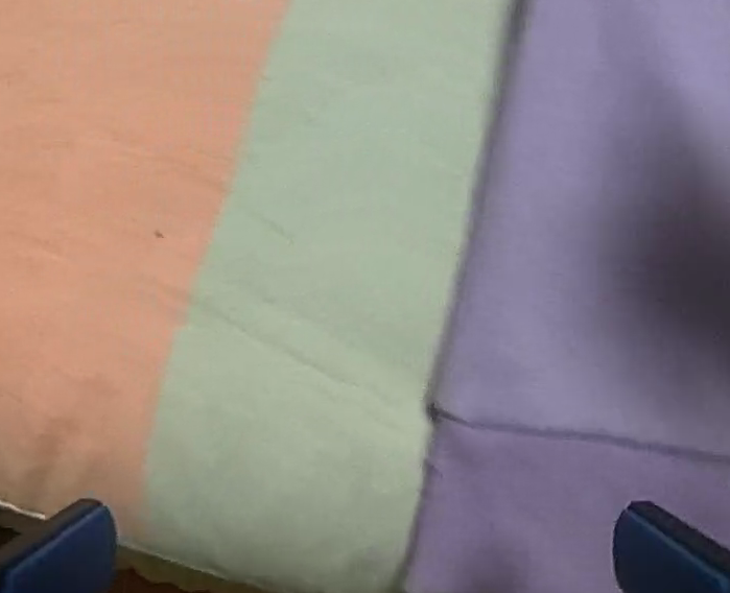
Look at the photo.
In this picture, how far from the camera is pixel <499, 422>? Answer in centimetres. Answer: 24.0 cm
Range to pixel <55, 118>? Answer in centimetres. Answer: 28.3 cm
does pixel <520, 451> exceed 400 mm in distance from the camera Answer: no
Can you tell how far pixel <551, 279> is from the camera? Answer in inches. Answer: 9.5 in
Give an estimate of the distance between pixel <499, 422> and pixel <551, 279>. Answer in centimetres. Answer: 4.9 cm
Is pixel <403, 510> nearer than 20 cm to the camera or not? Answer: no
